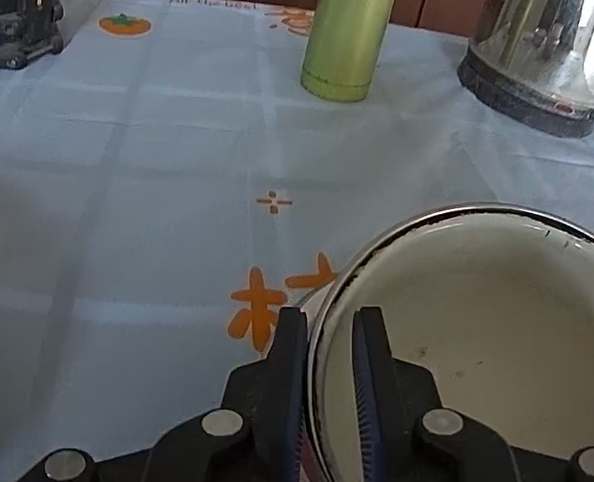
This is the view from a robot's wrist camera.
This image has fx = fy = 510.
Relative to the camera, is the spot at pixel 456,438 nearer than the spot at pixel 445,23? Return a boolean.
True

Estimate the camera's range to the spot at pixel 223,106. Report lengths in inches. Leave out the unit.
14

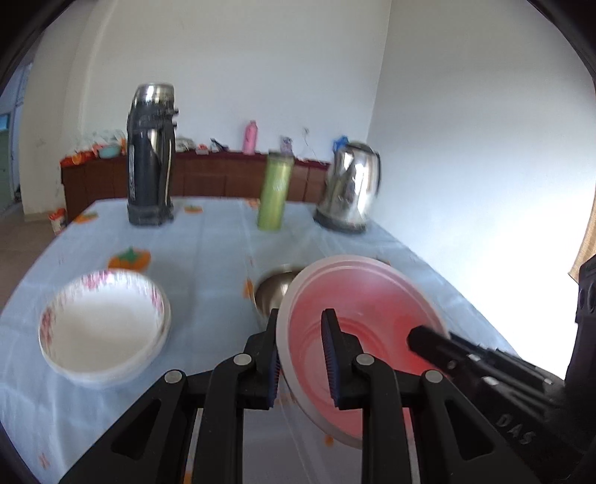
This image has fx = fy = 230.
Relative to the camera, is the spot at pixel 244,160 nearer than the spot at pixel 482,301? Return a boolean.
False

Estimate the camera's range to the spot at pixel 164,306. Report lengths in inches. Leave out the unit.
9

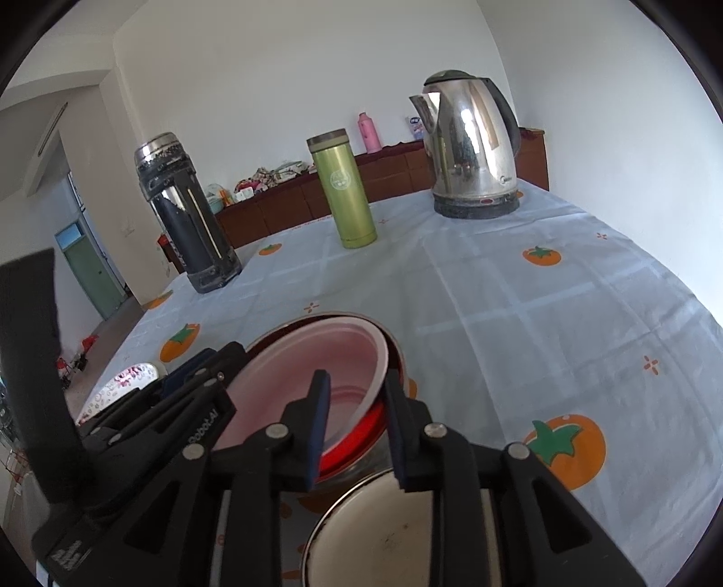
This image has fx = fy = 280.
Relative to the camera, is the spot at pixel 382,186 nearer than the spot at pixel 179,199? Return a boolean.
False

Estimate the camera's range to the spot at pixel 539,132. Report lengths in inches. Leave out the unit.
58

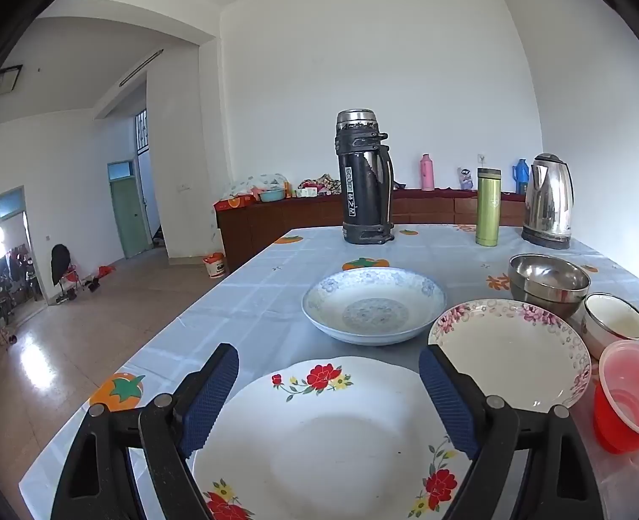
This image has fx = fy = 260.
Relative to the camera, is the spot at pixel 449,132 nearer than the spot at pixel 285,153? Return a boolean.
True

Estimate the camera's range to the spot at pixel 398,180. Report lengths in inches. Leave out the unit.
97

